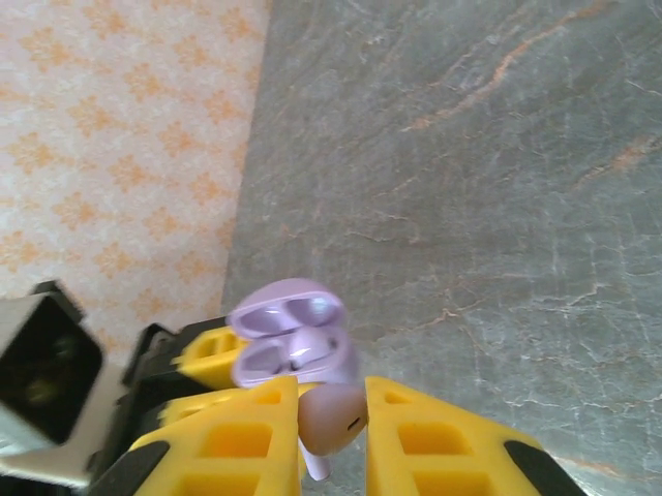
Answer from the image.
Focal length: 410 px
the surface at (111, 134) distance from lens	61.5 cm
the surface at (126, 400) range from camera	17.1 cm
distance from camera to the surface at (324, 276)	43.9 cm
